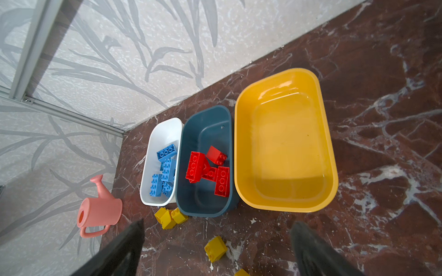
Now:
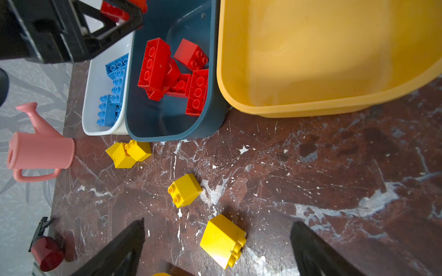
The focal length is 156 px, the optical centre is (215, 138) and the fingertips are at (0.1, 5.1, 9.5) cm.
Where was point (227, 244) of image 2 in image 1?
out of view
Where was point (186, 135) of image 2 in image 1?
[219, 214]
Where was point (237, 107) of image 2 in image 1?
[247, 204]
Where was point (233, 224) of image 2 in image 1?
[250, 275]
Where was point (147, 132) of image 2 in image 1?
[188, 204]
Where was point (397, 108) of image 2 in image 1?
[333, 203]
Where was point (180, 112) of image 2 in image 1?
[209, 189]
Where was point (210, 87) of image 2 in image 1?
[231, 186]
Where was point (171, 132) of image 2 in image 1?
[205, 206]
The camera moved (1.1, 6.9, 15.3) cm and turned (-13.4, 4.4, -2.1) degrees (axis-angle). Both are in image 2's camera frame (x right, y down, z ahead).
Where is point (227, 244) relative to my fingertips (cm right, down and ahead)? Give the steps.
Same point in image 1: out of view, so can't triangulate
Depth ≈ 17.2 cm
Right of the camera ≈ 1.3 cm
Down from the camera ≈ 10.9 cm
From the fingertips = (right, down, depth) - fingertips = (1.3, 10.9, 17.2) - (0.1, 5.1, 9.5) = (1.2, 5.8, 7.7) cm
Between the fingers? no
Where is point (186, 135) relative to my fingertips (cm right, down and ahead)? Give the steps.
Same point in image 1: (219, 214)
Lens distortion: small, but non-square pixels can throw off triangulation
Depth ≈ 17.6 cm
Right of the camera = (x - centre x) × depth / focal length = (186 - 215) × 17.6 / 156 = -3.3 cm
Down from the camera = (y - centre y) × depth / focal length = (135 - 138) × 17.6 / 156 = -0.3 cm
From the fingertips = (right, down, depth) - fingertips = (-3.3, -0.3, 17.6) - (0.1, 5.1, 9.5) = (-3.4, -5.4, 8.1) cm
Between the fingers? no
